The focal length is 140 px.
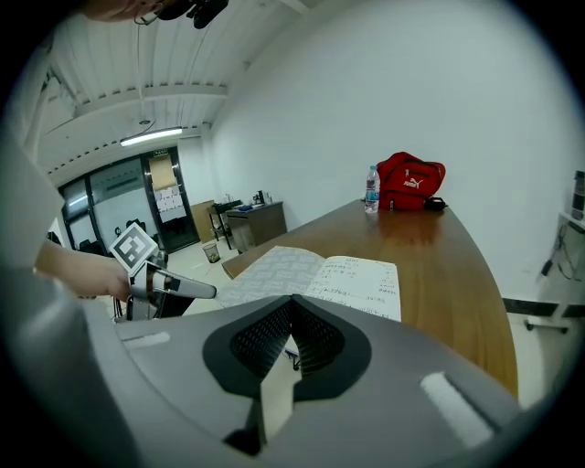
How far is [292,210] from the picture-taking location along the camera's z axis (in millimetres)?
1527

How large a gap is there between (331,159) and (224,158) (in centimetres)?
233.2

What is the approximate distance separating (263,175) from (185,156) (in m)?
2.834

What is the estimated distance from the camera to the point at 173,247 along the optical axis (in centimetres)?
309.9

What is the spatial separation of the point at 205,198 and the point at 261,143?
2.598 m

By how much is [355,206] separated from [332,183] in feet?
1.226

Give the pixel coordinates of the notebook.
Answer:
[320, 275]

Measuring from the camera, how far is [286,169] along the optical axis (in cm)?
136.6

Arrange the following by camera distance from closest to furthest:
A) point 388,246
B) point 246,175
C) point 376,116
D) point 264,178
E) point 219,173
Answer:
point 388,246
point 376,116
point 264,178
point 246,175
point 219,173

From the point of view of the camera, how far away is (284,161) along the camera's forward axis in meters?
1.338

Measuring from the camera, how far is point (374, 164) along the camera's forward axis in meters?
0.776

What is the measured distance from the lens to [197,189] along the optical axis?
120.66 inches

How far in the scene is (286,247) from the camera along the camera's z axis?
1.290 ft

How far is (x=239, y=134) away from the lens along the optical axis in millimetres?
1759

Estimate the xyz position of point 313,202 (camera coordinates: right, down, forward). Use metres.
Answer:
(0.184, -0.283, 1.278)

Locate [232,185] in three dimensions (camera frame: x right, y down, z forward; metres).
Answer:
(-1.159, -0.903, 2.434)

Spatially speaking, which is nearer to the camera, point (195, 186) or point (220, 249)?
point (220, 249)

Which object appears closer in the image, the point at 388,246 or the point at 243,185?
the point at 388,246
